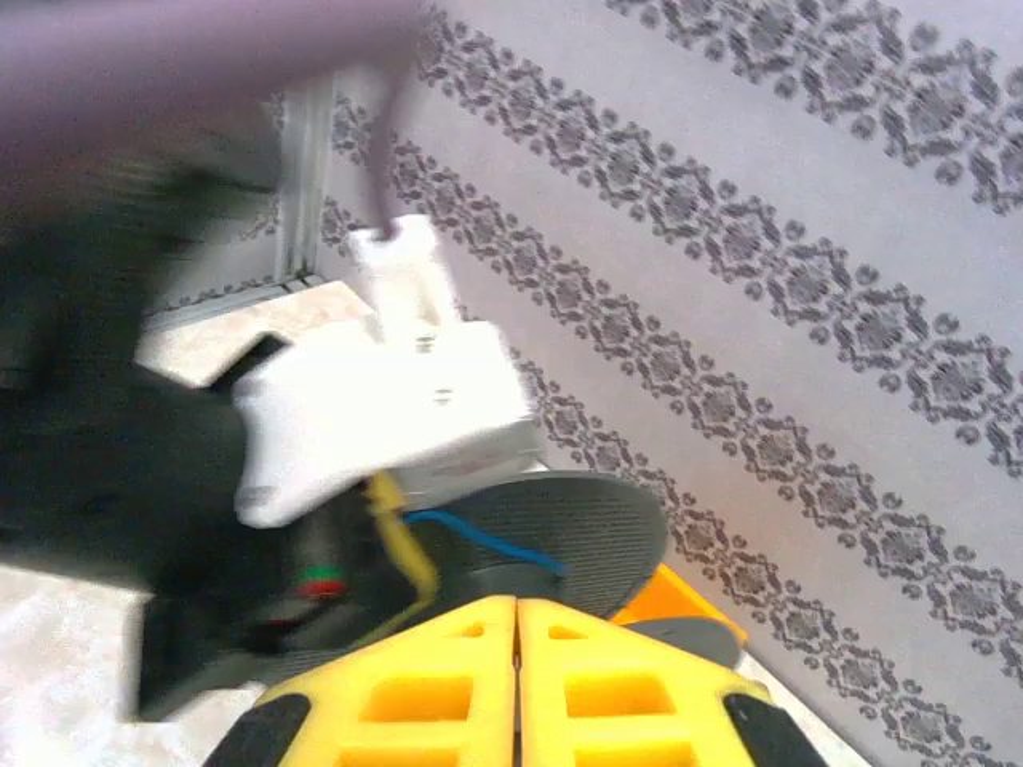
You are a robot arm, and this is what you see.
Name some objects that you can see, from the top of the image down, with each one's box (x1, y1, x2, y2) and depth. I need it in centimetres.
- white plastic device: [233, 216, 542, 527], 15.8 cm
- orange plastic object: [612, 564, 748, 646], 57.0 cm

